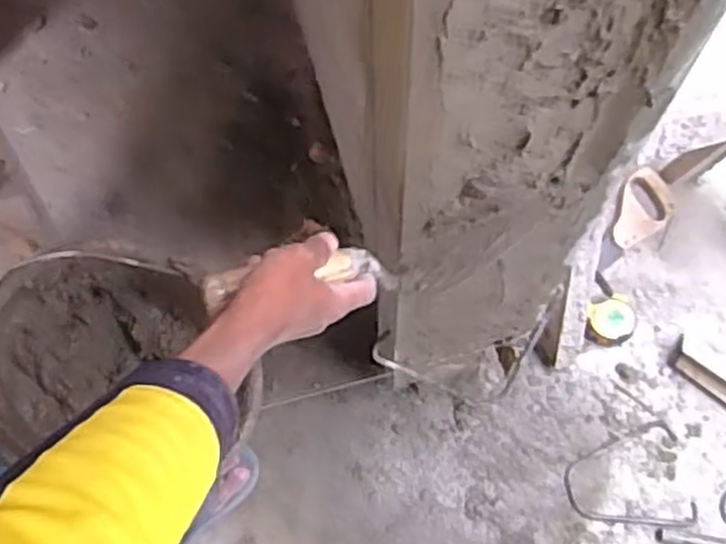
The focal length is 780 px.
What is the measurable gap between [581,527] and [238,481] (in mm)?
527

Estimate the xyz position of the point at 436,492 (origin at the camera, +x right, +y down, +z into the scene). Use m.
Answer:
(0.115, 0.346, 1.231)

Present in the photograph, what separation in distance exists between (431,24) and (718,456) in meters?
1.049

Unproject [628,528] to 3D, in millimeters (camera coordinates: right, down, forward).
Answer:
(396, 385, 1194)

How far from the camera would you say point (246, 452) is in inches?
48.31

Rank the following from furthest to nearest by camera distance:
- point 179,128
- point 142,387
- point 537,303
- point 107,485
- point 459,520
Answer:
1. point 179,128
2. point 459,520
3. point 537,303
4. point 142,387
5. point 107,485

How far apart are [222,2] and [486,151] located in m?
1.109

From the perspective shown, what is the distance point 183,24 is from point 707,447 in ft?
3.939

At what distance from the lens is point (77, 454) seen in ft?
1.266

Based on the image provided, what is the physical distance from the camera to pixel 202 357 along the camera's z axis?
0.474 metres

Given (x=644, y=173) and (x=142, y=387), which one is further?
(x=644, y=173)

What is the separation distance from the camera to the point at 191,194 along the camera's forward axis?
1432mm

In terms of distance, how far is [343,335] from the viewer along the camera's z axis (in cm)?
122.1

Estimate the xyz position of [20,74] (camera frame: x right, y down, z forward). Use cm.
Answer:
(-68.3, -39.5, 151.6)

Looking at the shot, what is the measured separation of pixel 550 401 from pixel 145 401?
0.953 m

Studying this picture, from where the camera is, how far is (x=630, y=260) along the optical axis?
1.345m

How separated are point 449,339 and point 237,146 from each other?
65.7 cm

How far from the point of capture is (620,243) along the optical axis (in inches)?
53.28

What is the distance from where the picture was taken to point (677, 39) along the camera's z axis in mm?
491

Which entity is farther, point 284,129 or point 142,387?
point 284,129

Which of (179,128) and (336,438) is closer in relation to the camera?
(336,438)

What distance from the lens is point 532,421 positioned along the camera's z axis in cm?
125.6

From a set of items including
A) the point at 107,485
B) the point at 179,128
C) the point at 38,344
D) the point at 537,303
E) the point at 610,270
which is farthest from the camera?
the point at 179,128
